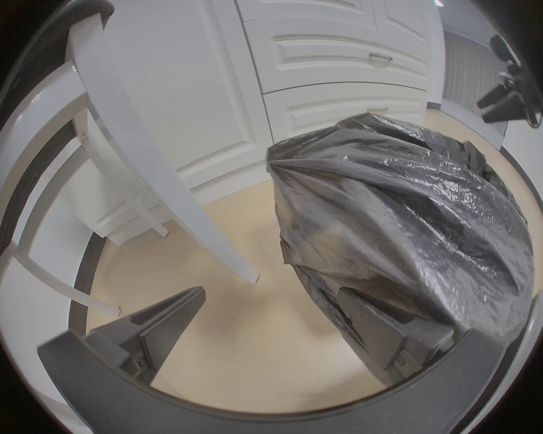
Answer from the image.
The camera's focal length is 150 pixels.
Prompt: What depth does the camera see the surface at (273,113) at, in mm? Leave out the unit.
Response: 330

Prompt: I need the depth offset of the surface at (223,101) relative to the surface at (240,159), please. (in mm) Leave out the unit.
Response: -124

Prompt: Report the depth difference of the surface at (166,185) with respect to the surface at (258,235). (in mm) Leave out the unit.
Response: -265

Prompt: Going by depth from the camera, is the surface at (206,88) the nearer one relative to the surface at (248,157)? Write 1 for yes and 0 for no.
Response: 1

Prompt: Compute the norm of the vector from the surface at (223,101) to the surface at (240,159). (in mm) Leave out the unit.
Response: 163

